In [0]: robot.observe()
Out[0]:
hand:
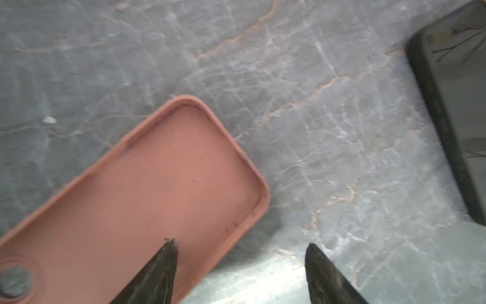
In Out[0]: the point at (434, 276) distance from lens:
143 millimeters
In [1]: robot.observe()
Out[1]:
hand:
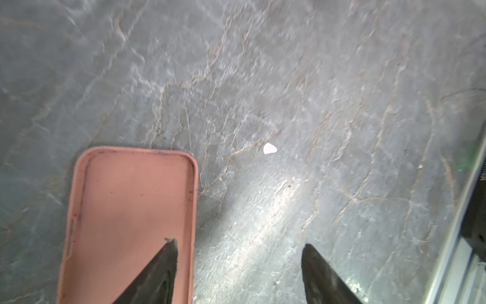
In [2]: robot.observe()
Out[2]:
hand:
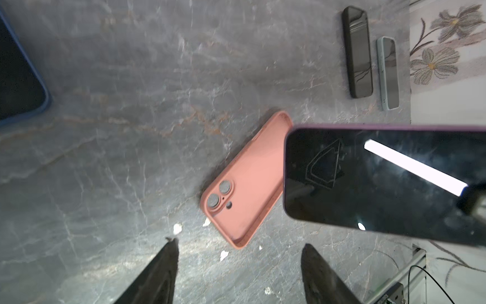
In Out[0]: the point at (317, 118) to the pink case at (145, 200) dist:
111 millimeters
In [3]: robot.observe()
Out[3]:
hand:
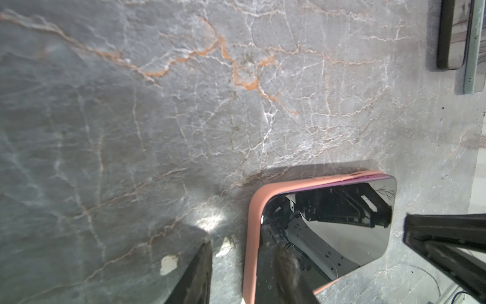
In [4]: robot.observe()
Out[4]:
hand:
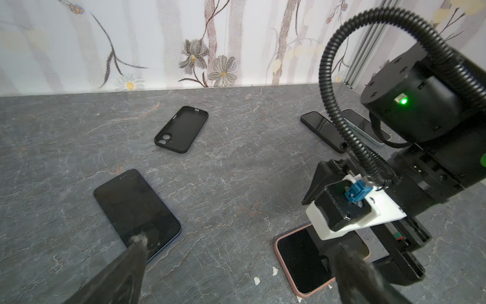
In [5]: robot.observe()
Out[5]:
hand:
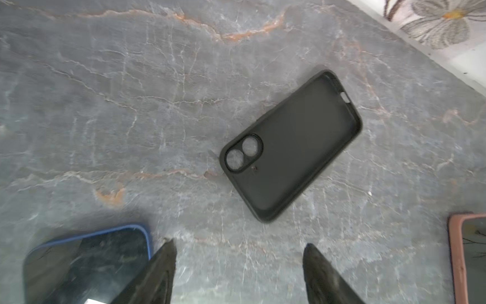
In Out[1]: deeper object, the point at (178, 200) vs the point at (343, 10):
the point at (343, 10)
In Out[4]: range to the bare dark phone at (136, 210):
290 millimeters
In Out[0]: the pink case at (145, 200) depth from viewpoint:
97 millimeters
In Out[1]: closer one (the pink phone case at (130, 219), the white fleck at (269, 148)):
the pink phone case
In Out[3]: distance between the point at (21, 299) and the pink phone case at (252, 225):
91 millimeters
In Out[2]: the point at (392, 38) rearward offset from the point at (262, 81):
234 millimeters
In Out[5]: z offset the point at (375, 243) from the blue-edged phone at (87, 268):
80 millimeters
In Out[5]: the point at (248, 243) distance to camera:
165 millimeters
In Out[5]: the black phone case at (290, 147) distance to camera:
179 millimeters
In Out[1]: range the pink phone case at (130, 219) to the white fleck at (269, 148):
116 millimeters
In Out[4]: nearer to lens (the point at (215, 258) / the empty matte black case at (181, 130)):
the point at (215, 258)
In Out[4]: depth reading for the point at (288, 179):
393 millimeters
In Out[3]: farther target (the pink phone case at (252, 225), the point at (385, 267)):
the point at (385, 267)
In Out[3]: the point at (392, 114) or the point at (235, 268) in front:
the point at (235, 268)
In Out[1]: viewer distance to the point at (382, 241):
195 millimeters
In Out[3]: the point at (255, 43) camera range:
98 millimeters
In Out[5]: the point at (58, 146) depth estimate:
129 millimeters
